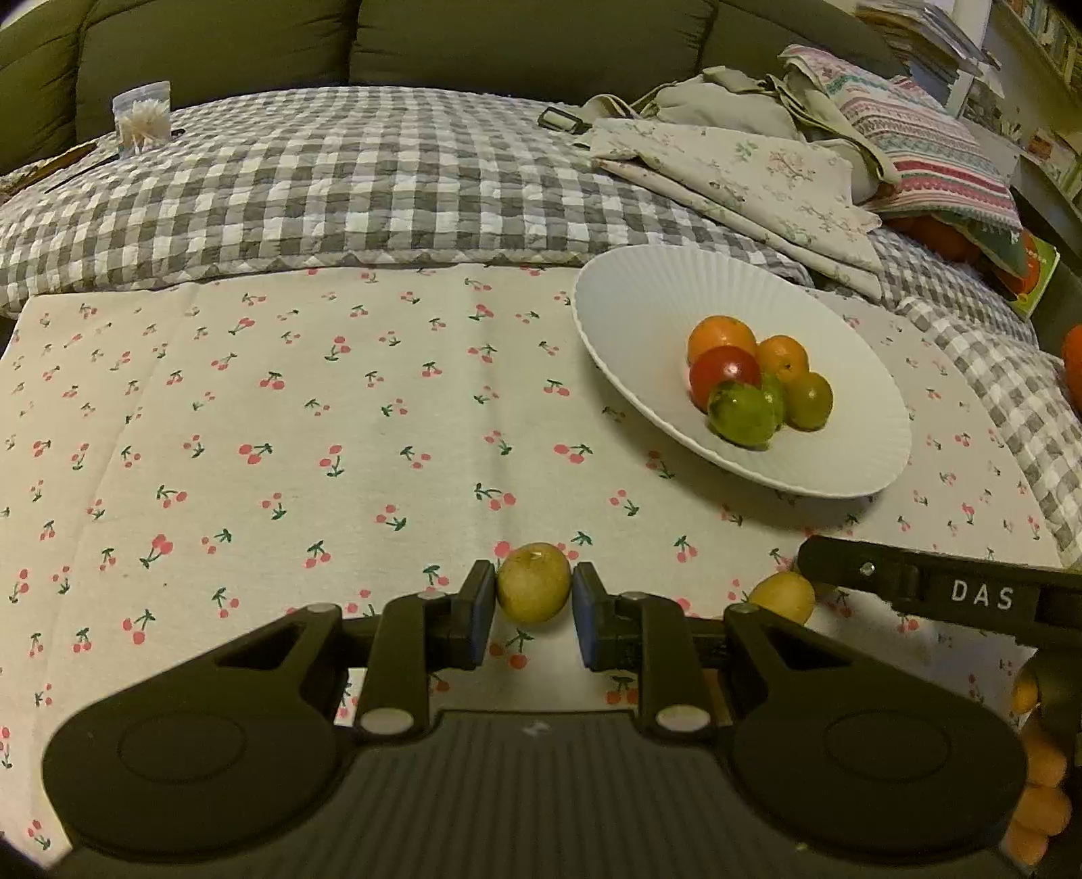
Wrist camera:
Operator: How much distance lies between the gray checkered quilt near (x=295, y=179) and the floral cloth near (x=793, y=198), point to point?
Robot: Around 48.5 centimetres.
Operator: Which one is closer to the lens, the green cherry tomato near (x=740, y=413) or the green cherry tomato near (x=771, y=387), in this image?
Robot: The green cherry tomato near (x=740, y=413).
